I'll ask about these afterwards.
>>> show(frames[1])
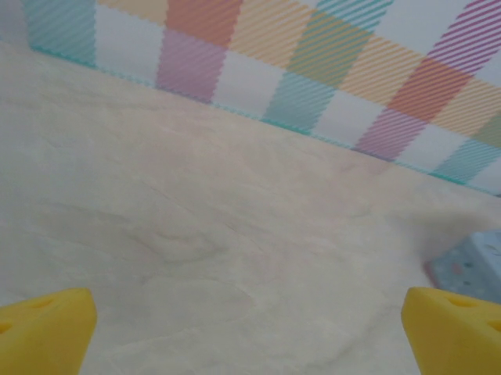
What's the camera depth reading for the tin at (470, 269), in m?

approx. 0.338 m

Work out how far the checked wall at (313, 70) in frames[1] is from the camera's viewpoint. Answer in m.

approx. 0.445 m

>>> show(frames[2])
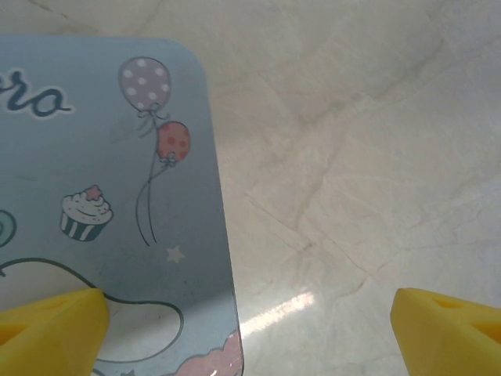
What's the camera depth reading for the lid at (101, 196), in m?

approx. 0.091 m

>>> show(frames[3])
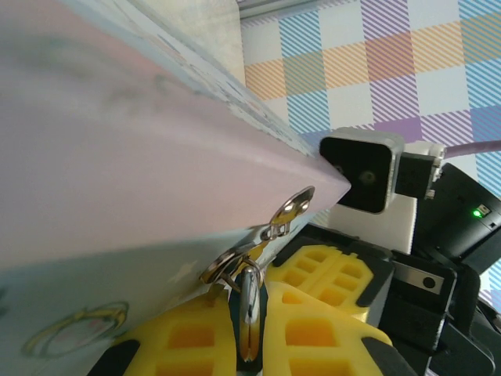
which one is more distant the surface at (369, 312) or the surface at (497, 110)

the surface at (497, 110)

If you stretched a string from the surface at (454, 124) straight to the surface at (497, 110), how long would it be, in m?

approx. 0.074 m

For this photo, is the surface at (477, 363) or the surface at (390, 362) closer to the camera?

the surface at (390, 362)

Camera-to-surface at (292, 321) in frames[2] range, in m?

approx. 0.203 m

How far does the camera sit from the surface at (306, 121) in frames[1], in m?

approx. 0.506 m

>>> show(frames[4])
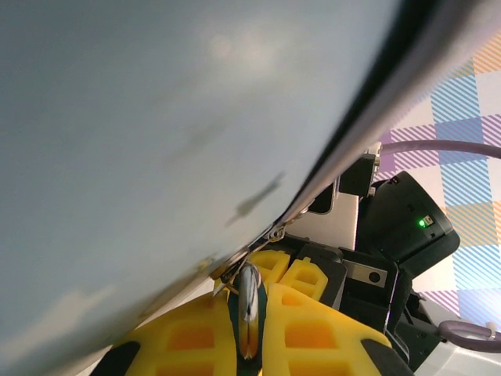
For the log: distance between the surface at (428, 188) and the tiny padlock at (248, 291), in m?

approx. 0.689 m

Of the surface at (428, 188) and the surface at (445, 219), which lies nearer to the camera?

the surface at (445, 219)

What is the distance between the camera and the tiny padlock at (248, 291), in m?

approx. 0.074 m

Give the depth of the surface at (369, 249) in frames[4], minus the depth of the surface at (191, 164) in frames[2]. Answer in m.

0.131 m

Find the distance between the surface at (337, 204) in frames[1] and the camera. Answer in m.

approx. 0.416 m

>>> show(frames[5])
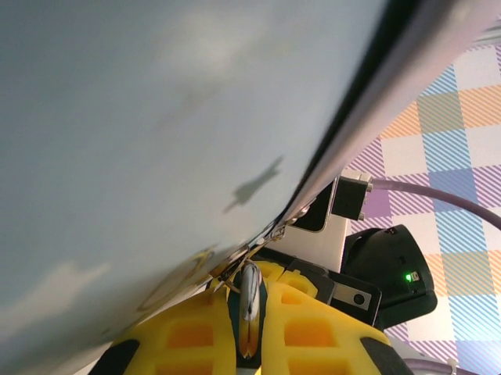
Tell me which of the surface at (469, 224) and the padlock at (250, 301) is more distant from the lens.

the surface at (469, 224)

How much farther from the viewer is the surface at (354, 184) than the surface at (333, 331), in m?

approx. 0.111 m

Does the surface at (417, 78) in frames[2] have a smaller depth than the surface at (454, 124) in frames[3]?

yes

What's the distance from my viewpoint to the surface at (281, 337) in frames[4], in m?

approx. 0.063 m

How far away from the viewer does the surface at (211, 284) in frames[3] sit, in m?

approx. 0.081 m

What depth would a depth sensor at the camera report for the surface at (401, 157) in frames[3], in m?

approx. 0.163 m

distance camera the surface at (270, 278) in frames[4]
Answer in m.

approx. 0.142 m

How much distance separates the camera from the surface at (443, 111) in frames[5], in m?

approx. 0.682 m

